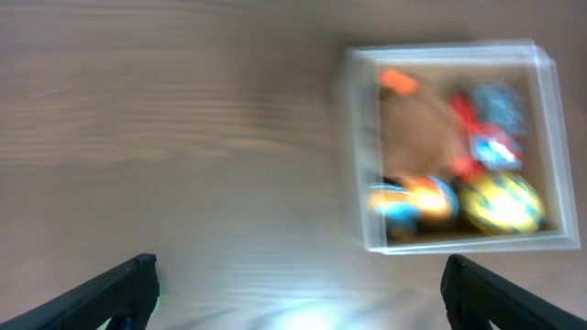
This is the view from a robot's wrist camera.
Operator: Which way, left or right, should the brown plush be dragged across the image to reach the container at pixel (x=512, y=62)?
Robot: right
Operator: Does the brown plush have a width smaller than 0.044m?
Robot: nope
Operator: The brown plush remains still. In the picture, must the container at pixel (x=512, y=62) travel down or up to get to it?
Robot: down
